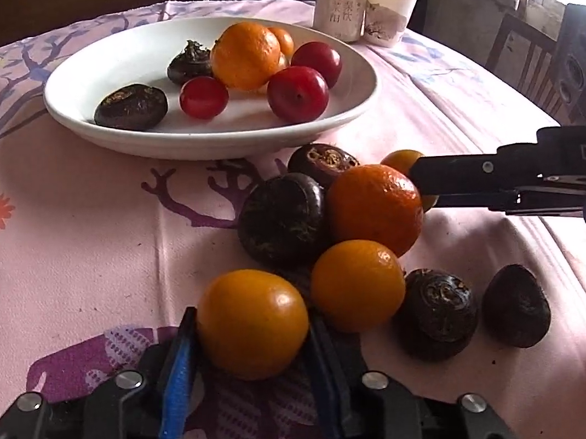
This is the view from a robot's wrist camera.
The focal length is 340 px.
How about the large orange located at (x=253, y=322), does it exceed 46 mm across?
nope
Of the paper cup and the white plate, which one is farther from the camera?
the paper cup
